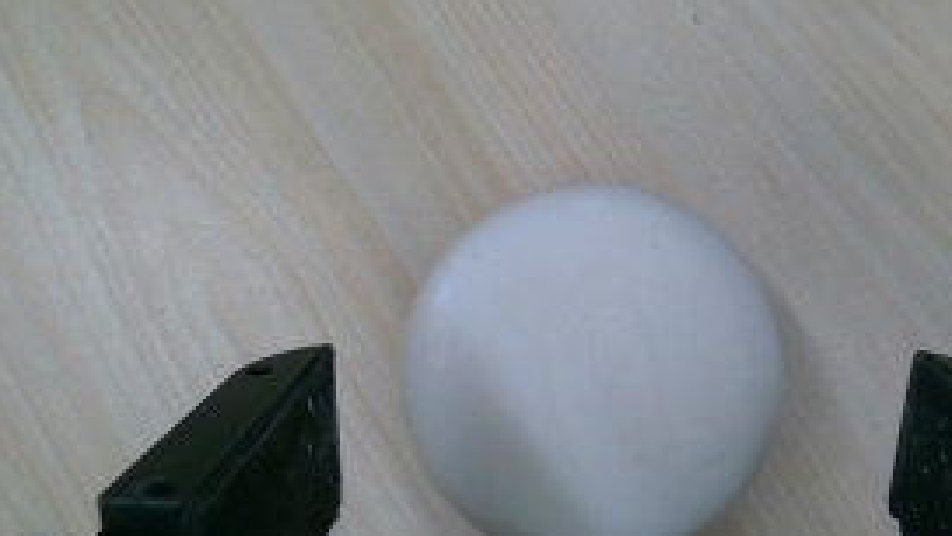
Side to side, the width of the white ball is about 62 millimetres.
